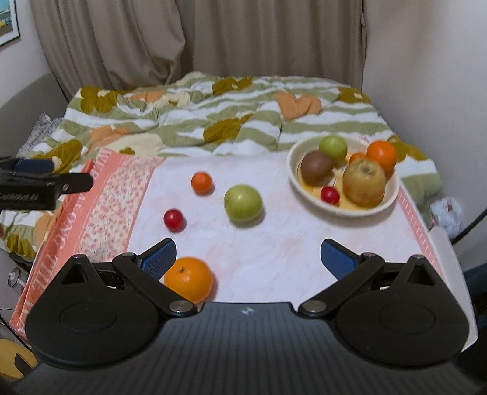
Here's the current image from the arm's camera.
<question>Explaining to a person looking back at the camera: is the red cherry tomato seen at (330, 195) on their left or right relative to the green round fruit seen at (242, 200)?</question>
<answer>Left</answer>
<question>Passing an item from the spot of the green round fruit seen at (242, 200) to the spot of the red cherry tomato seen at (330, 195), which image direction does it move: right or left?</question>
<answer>Right</answer>
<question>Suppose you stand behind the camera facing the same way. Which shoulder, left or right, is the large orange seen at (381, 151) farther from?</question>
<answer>Left</answer>
